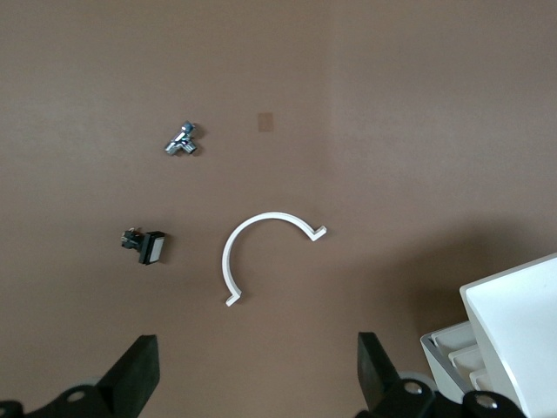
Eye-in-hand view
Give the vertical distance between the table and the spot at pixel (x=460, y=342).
1.0 inches

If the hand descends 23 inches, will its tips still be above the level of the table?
no

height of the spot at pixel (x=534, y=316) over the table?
8.5 inches

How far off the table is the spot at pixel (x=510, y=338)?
8.6 inches

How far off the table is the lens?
21.2 inches

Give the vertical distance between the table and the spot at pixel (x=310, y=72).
0.0 inches

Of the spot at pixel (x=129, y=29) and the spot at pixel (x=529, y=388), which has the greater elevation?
the spot at pixel (x=529, y=388)

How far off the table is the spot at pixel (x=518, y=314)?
8.6 inches

